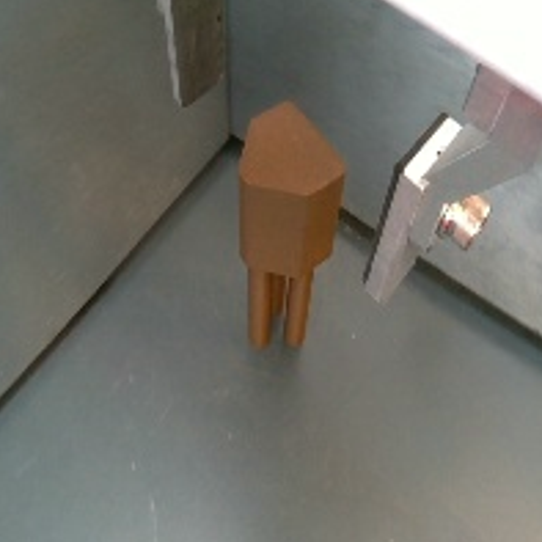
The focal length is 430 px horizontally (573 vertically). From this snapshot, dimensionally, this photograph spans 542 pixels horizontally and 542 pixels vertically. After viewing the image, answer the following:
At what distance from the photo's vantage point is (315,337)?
0.820 ft

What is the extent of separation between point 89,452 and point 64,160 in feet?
0.395

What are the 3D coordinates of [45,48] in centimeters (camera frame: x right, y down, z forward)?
(-12.6, -9.3, 23.1)

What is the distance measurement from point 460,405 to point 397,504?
56mm

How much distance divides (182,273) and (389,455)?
0.461ft

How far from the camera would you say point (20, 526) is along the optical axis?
197mm

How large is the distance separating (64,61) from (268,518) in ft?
0.703

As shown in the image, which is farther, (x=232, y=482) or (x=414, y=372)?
(x=414, y=372)

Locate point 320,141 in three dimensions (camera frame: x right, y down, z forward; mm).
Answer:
(20, -39, 175)

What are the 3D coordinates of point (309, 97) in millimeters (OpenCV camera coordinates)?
(26, -87, 288)

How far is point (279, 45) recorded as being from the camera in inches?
11.56

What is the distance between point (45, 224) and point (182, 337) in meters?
0.089

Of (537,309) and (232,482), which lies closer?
(232,482)

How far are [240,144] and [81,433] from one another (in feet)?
0.609

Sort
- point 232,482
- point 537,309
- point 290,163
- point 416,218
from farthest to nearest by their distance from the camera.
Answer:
point 537,309, point 232,482, point 290,163, point 416,218

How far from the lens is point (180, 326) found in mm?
250

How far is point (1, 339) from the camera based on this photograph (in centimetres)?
21.6

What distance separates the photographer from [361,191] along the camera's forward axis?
0.276 meters

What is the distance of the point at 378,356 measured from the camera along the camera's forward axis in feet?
0.808

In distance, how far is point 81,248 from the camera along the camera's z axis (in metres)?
0.243

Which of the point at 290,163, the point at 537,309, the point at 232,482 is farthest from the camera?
the point at 537,309

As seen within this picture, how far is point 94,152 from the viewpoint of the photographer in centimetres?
24.9

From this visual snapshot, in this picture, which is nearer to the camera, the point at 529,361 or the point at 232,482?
the point at 232,482
